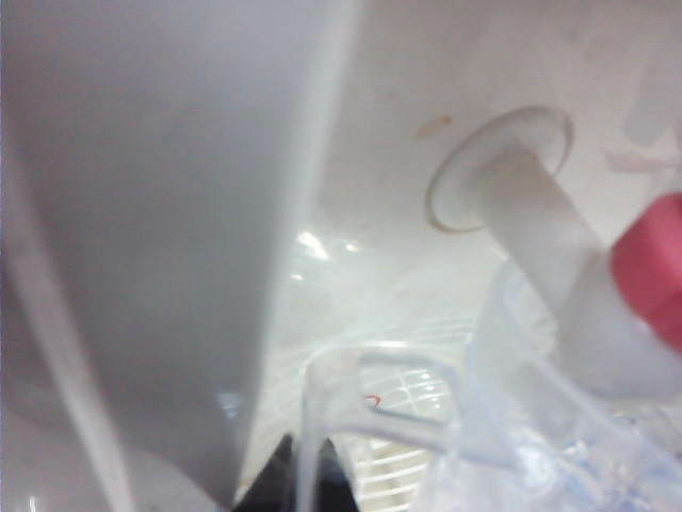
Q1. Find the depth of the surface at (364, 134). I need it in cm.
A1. The depth is 8.1 centimetres.

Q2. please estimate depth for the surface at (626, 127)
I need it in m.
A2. About 0.104 metres from the camera.

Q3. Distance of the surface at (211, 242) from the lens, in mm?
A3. Approximately 66 millimetres.

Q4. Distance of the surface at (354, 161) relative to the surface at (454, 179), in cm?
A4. ~2.4 centimetres

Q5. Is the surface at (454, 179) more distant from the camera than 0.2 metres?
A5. no

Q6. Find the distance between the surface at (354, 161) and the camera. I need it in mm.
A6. I'd estimate 84 millimetres.

